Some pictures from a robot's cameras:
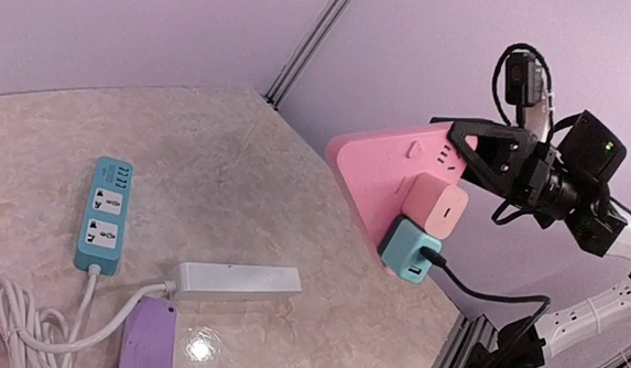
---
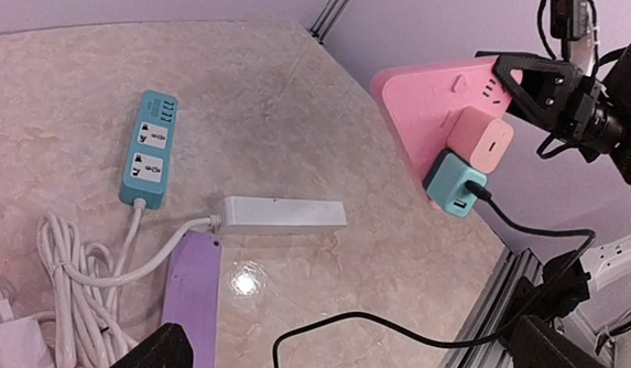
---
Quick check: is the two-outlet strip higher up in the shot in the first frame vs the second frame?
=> no
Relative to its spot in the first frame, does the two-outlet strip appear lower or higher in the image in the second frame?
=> higher
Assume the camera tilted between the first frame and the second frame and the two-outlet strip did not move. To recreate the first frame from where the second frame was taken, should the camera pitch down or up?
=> up
